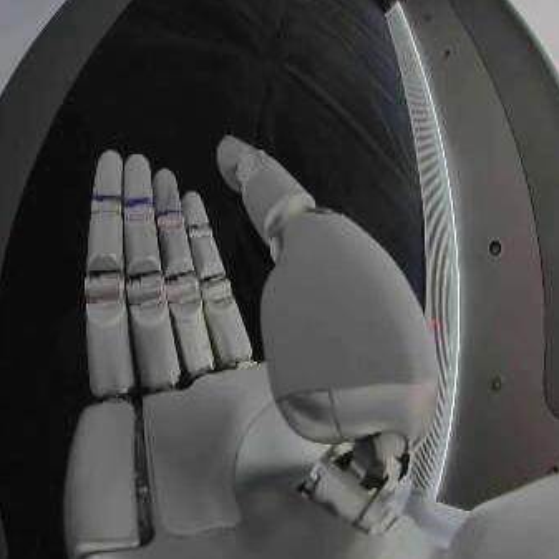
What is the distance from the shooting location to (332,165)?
95.7cm

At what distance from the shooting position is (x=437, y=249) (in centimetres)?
143.7

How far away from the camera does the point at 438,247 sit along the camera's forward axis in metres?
1.440

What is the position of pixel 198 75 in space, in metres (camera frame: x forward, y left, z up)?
(0.595, 0.274, 0.561)

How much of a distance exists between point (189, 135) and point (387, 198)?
1140mm

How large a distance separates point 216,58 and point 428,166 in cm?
176.2

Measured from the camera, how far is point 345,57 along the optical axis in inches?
44.83

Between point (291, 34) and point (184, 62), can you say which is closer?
point (184, 62)

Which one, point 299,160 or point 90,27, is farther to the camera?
point 299,160

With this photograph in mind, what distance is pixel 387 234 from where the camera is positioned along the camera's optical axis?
119.7cm

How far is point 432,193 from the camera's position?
4.965 ft

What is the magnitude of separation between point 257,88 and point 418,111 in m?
1.798

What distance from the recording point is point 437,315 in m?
1.359

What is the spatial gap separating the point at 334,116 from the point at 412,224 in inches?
34.26

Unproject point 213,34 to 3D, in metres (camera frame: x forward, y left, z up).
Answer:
(0.621, 0.247, 0.769)

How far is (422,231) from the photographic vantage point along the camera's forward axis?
59.93 inches

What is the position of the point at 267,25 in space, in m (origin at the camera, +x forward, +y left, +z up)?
(0.779, 0.030, 0.973)

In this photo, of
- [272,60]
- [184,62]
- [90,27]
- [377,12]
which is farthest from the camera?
[377,12]

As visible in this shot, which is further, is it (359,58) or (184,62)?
(359,58)

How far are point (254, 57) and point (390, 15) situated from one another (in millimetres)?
2836

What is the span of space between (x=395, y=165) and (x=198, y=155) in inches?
53.19

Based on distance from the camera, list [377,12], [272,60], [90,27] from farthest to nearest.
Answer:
[377,12], [272,60], [90,27]

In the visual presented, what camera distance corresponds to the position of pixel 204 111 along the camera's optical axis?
0.615 m
